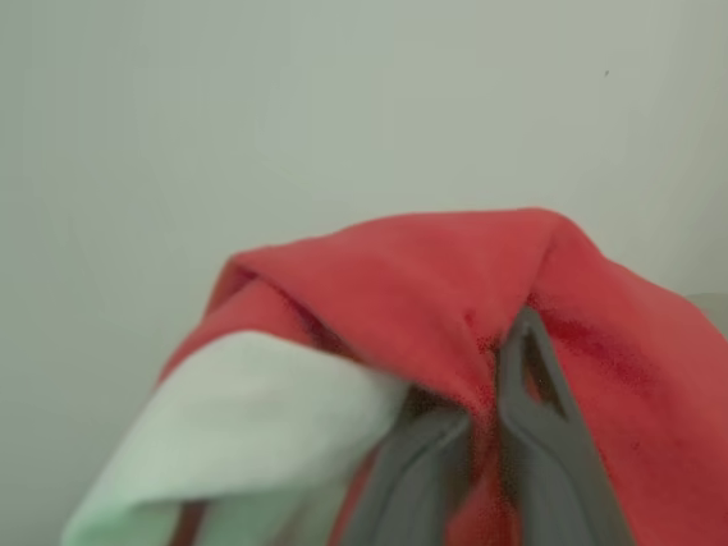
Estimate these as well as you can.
Prompt: Depth check: which is nearer the camera, point 114,51 or point 691,159?
Response: The closer one is point 114,51.

Prompt: What's the depth to point 683,132?
Response: Close to 72.2cm.

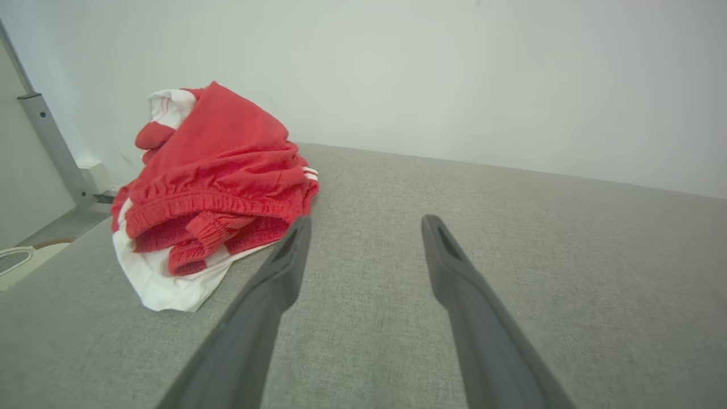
Prompt: Depth check: which is nearer the camera, point 196,95 or point 405,333?
Response: The closer one is point 405,333.

Prompt: What's the depth to point 617,305?
Response: Close to 22.1cm.

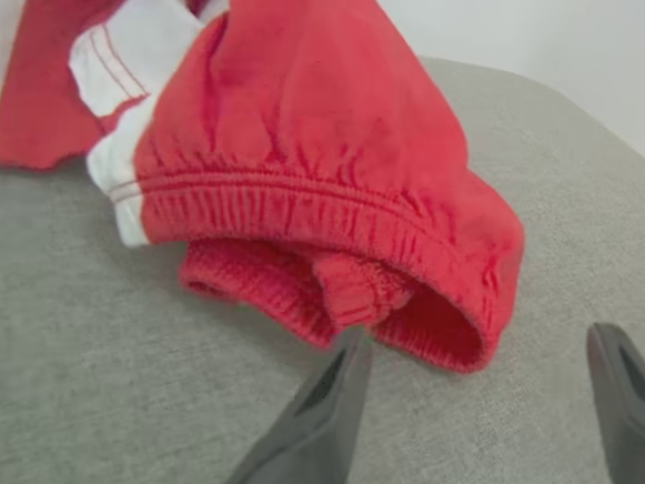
Prompt: Depth check: which is nearer the camera, point 595,58 or point 80,30?
Response: The closer one is point 80,30.

Prompt: What's the depth to point 294,48?
Response: Close to 17.8cm.

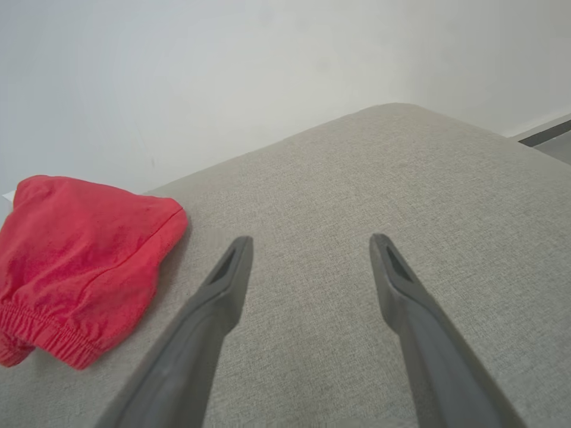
Prompt: Depth check: which is nearer the camera, point 485,210 or point 52,167?
Response: The closer one is point 485,210.

Prompt: What's the depth to the garment at 78,268?
Response: Close to 23.1cm.

